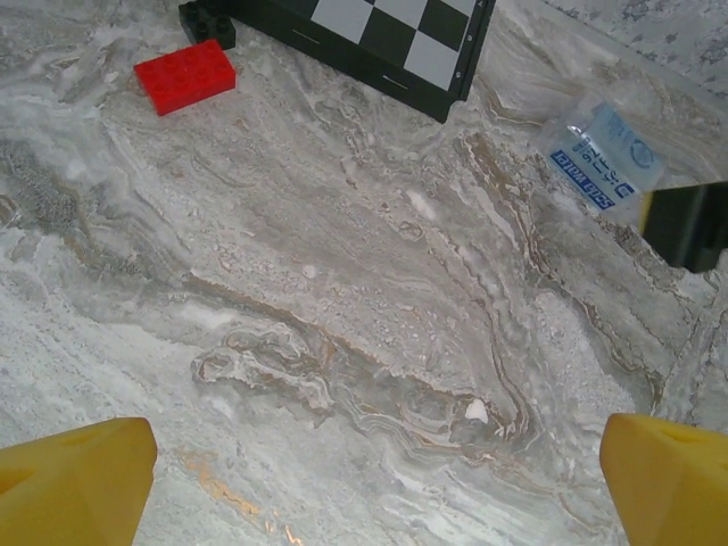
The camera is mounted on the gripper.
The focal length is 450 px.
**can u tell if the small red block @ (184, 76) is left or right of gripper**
left

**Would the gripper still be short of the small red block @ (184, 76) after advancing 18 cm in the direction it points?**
yes

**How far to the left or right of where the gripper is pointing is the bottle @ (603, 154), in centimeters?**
19.9 cm to the right

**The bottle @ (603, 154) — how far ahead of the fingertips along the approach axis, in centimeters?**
32.8 cm

